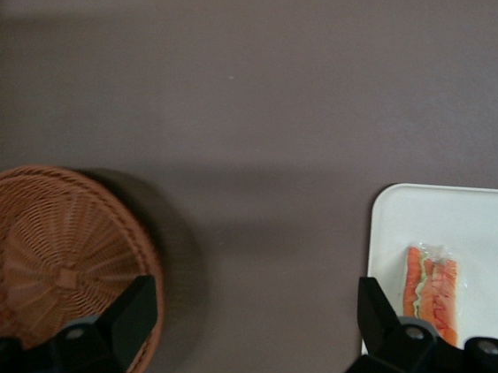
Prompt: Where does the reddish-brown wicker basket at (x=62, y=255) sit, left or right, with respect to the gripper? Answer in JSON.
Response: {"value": "left"}

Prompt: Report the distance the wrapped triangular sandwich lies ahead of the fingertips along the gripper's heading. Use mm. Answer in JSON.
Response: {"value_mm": 157}

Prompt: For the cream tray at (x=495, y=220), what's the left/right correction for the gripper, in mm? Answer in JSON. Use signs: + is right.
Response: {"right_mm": 236}

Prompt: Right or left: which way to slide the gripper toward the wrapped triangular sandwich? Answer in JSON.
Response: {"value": "right"}

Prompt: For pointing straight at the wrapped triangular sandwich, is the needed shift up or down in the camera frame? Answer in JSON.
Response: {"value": "down"}

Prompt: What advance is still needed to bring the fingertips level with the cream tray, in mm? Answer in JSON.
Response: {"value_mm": 193}

